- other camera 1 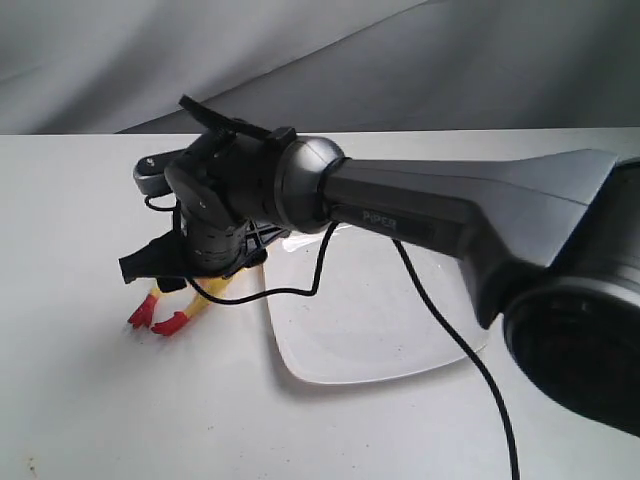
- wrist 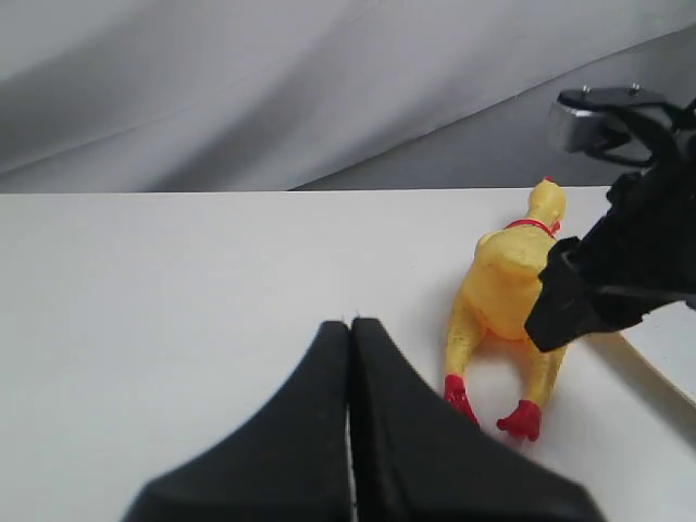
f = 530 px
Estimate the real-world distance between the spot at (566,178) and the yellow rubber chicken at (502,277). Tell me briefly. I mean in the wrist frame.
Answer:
Just about 62.8 cm.
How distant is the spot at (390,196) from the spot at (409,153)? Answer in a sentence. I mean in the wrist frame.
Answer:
It comes to 24.2 cm.
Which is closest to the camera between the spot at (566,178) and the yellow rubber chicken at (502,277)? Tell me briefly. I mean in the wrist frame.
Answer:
The yellow rubber chicken at (502,277), it seems.
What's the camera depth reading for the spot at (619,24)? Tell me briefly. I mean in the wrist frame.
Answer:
Depth: 80.5 cm.
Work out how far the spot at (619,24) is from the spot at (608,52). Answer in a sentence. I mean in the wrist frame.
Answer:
They're about 4.1 cm apart.
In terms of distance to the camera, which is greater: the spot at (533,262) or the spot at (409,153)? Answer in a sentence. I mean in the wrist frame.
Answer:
The spot at (409,153) sits farther back.
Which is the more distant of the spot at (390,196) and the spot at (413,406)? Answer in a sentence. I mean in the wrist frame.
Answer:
The spot at (390,196) is further.
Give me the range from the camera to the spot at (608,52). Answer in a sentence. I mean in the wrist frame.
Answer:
The depth is 82.4 cm.
